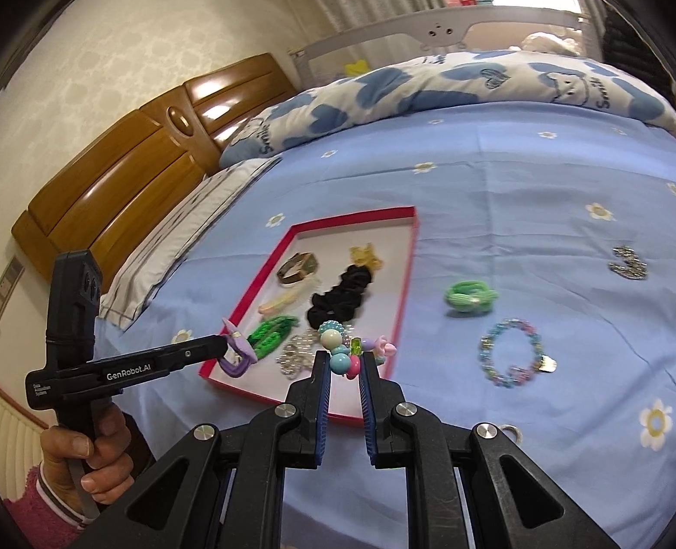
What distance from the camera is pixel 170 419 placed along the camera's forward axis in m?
0.256

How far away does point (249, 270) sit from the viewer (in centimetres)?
44.2

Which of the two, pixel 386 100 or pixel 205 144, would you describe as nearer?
pixel 386 100

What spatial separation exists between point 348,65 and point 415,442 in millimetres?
1847

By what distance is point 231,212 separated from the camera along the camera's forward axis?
0.714 metres

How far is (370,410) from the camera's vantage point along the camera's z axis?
0.077m

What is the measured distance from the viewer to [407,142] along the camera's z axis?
1.924ft

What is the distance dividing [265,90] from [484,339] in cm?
171.7

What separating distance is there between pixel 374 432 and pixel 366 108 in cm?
95.3

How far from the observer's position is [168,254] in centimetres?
61.2

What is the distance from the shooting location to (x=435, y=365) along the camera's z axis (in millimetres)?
208

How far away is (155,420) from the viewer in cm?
26.6

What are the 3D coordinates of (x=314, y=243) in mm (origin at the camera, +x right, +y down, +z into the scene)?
(-37, -49, 416)

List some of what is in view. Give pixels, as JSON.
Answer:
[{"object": "purple hair tie", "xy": [237, 359]}, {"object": "colourful beaded bracelet", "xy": [341, 350]}, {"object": "green tie", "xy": [470, 296]}]

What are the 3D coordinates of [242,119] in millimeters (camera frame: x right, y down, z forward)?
(-515, -842, 1200)

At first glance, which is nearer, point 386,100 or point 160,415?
point 160,415

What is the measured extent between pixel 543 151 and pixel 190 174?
125.0cm

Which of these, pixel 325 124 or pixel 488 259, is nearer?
pixel 488 259
